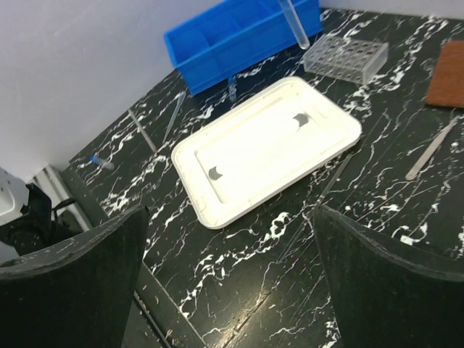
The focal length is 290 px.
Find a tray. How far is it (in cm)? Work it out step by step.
Position in the image: (268, 145)
Edge pixels: (187, 194), (332, 102)
Size in the image = √((332 − 187)² + (194 − 102)²) = 172 px
Actual size ≈ 29.5 cm
Distance = focal length × actual size ÷ size in the image = 290 × 29.5 ÷ 172 = 49.7 cm
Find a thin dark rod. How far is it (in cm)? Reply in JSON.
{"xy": [319, 199], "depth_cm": 41.0}
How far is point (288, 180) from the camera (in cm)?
43.6
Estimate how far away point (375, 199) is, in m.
0.385
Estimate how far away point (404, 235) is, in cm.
34.6
